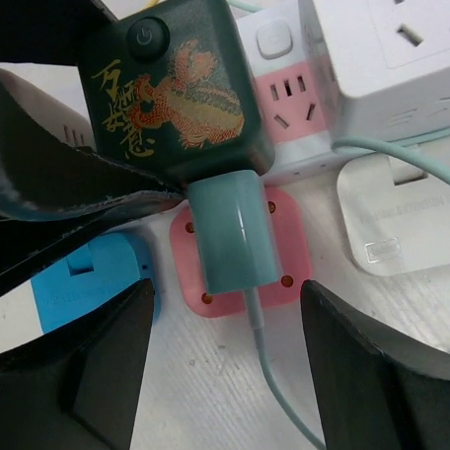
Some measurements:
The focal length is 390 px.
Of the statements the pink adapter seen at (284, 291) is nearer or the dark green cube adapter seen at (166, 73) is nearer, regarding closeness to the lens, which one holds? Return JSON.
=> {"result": "the dark green cube adapter is nearer"}
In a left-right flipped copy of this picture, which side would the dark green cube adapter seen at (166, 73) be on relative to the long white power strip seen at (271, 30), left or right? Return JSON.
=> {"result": "right"}
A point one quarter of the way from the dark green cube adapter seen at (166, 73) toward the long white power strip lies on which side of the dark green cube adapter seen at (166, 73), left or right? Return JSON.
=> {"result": "right"}
